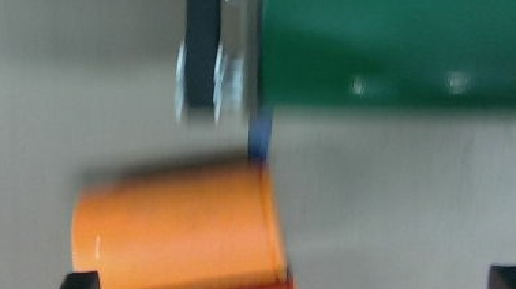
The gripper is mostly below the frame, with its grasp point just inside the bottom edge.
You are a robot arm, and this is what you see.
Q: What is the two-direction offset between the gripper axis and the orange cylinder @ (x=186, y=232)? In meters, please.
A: 0.034 to the left and 0.022 down
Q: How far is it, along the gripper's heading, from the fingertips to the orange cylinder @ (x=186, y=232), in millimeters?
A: 88
